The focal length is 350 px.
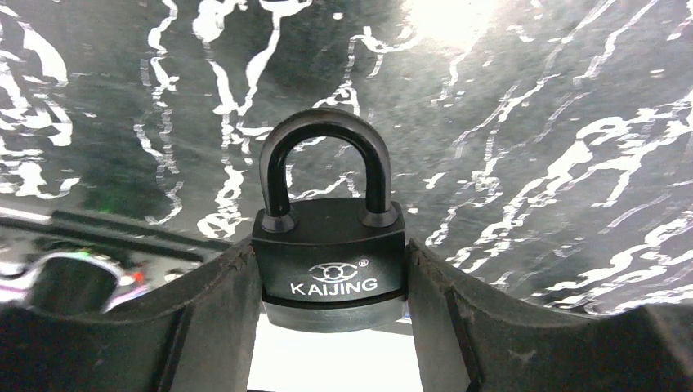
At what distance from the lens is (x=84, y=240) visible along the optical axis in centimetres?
30.3

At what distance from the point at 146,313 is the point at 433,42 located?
0.158 m

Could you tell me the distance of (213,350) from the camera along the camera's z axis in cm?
8.2

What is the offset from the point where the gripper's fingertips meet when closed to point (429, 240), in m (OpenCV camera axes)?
(0.077, 0.017, 0.147)

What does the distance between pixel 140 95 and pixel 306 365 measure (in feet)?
1.409

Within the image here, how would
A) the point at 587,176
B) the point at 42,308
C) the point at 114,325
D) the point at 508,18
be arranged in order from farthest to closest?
the point at 42,308
the point at 587,176
the point at 508,18
the point at 114,325

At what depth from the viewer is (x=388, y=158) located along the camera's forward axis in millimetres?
114

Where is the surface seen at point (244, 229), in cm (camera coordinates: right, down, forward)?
(-7.8, 2.5, 28.9)

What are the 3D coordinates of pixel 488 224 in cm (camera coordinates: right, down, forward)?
(11.7, 2.0, 27.8)

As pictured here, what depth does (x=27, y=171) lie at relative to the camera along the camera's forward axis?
0.240 m

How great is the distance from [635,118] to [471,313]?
0.198 m

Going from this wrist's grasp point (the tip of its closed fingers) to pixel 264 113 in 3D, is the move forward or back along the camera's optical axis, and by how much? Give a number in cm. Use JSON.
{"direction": "forward", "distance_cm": 4.8}

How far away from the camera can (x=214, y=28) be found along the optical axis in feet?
0.527

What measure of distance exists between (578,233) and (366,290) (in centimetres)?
24.2

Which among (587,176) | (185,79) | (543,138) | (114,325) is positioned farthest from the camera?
(587,176)

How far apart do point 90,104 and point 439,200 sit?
22.5 cm

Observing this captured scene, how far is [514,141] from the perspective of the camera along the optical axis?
210 mm

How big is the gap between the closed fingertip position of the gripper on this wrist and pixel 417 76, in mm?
94

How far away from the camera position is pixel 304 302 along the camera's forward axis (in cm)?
12.9

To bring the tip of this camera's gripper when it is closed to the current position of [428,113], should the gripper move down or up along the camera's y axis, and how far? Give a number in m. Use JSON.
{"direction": "up", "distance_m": 0.065}

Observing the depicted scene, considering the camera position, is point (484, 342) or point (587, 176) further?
point (587, 176)

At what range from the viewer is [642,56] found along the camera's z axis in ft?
0.548

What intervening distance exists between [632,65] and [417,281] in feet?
0.525

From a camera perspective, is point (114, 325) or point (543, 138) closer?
point (114, 325)

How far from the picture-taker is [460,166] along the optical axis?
22.7 cm

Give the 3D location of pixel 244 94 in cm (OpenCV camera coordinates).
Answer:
(-5.1, -5.6, 18.8)
